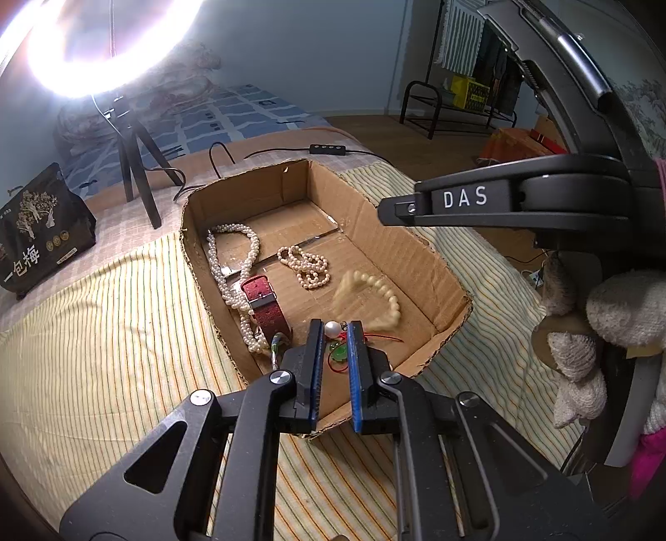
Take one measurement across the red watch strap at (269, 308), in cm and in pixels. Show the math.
Actual span ≈ 1.9 cm
Edge pixels: (254, 316), (278, 304)
Span in pixels = √((278 - 254)² + (316 - 304)²) = 27 px
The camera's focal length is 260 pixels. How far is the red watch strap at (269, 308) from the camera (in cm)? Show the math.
Depth = focal length × actual span / span in pixels = 260 × 1.9 / 27 = 18.3 cm
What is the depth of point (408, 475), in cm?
3.9
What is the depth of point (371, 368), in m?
0.084
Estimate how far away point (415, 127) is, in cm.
170.8
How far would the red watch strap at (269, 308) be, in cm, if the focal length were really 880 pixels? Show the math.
Depth = focal length × actual span / span in pixels = 880 × 1.9 / 27 = 61.9 cm
